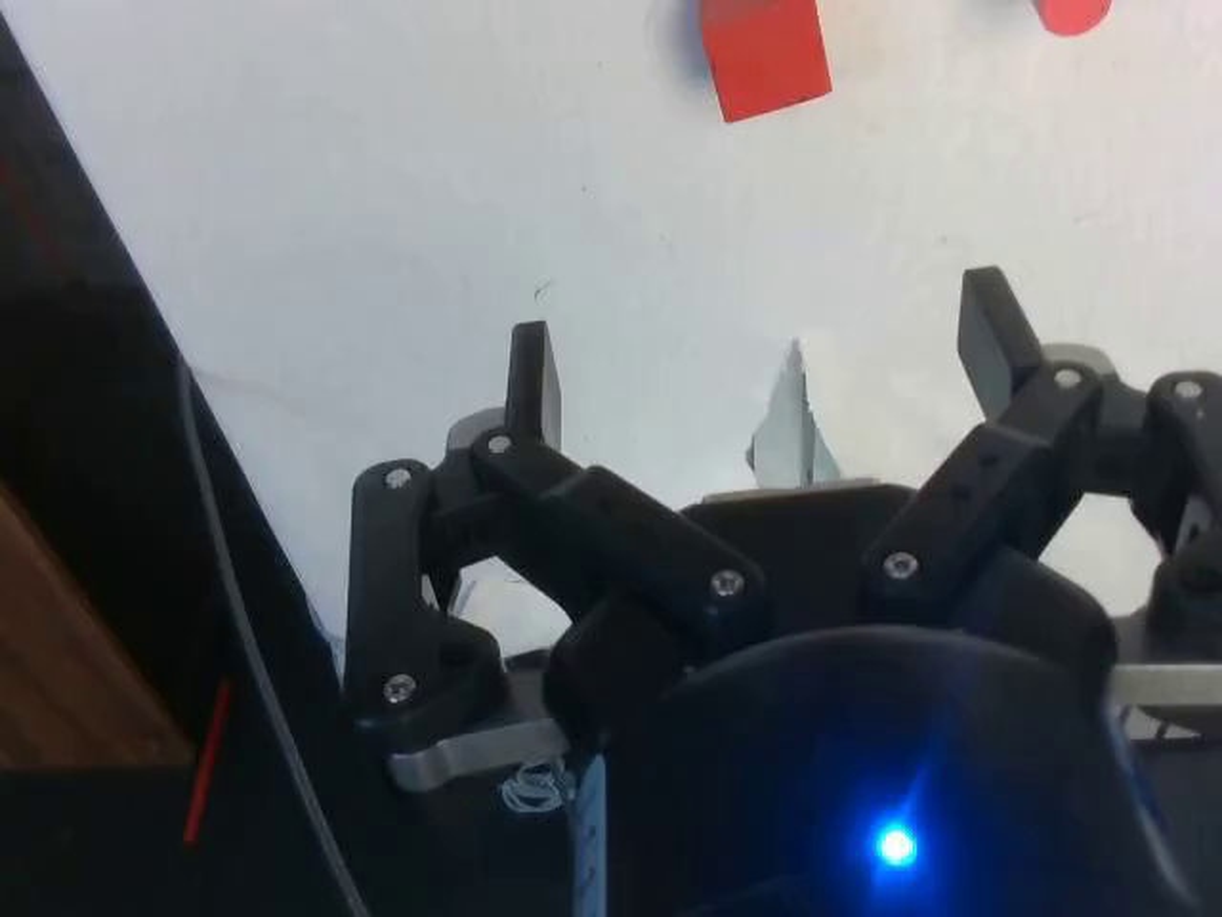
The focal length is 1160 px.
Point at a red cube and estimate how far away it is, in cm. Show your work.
Pixel: (764, 52)
Edges: (709, 62), (824, 40)
Size in pixels = √((824 - 709)² + (62 - 40)²) = 117 px
Actual size ≈ 5.0 cm
Distance = focal length × actual size / size in pixels = 1160 × 5.0 / 117 = 49.6 cm
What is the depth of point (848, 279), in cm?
66.2
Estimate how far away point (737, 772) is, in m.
0.112
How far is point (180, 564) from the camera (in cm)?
161.1
